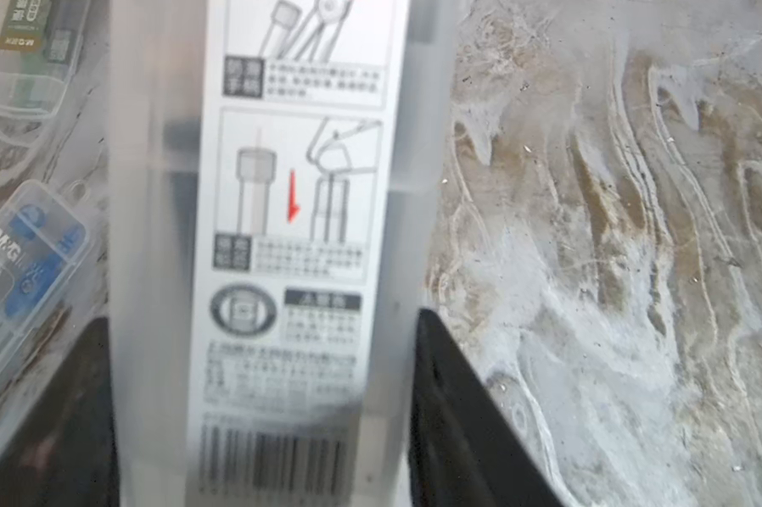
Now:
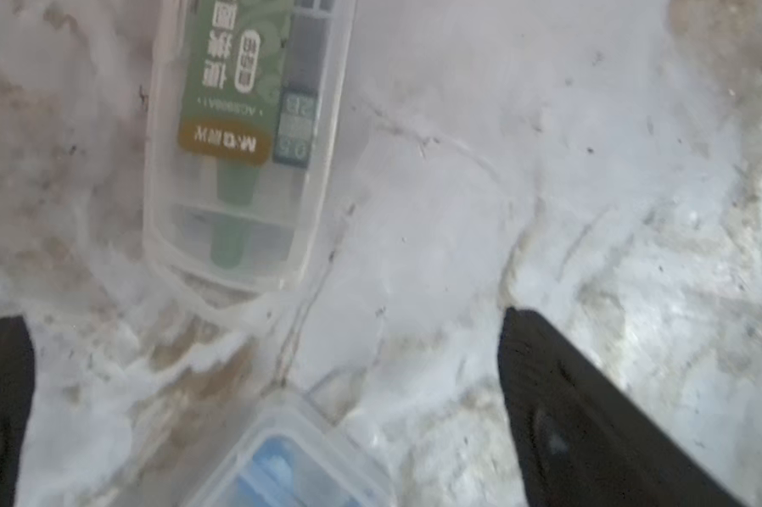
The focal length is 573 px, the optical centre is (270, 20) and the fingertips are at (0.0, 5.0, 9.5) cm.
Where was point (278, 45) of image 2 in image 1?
[48, 0]
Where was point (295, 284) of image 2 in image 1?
[54, 121]
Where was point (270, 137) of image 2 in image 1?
[42, 44]
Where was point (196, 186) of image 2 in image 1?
[3, 66]
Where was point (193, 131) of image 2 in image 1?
[4, 40]
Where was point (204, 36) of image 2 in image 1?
[15, 0]
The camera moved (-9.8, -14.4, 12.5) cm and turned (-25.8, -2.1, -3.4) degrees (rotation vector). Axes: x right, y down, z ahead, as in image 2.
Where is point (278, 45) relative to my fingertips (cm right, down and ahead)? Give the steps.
In image 1: (48, 0)
Lens distortion: small
Corrected for the turn = (48, 0) rotated by (25.8, 2.1, 3.4) degrees = (54, -295)
Parallax in y = -295 - 45 = -340 px
Pixels from centre = -295 - 20 = -315 px
Depth = (focal length · move down - pixels from centre · move ahead) / parallax = (573 · (-14.4) - (-315) · 12.5) / (-340) = (-8251.2 - (-3937.5)) / (-340) = -4313.7 / (-340) = 12.7 cm
Right of the camera = (x - centre x) · depth / focal length = (278 - 270) · 12.7 / 573 = 0.2 cm
Down from the camera = (y - centre y) · depth / focal length = (45 - 20) · 12.7 / 573 = 0.6 cm
Offset = (right, down, depth) - fingertips = (0.2, 0.6, 12.7) - (0.0, 5.0, 9.5) = (0.2, -4.4, 3.2) cm
Between the fingers? no
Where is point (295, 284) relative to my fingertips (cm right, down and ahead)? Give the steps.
In image 1: (54, 121)
Lens distortion: small
Corrected for the turn = (54, 121) rotated by (25.8, 2.1, 3.4) degrees = (74, -155)
Parallax in y = -155 - 284 = -439 px
Pixels from centre = -155 - 20 = -175 px
Depth = (focal length · move down - pixels from centre · move ahead) / parallax = (573 · (-14.4) - (-175) · 12.5) / (-439) = (-8251.2 - (-2187.5)) / (-439) = -6063.7 / (-439) = 13.8 cm
Right of the camera ≈ 0.6 cm
Down from the camera ≈ 5.9 cm
Offset = (right, down, depth) - fingertips = (0.6, 5.9, 13.8) - (0.0, 5.0, 9.5) = (0.6, 0.9, 4.3) cm
Between the fingers? no
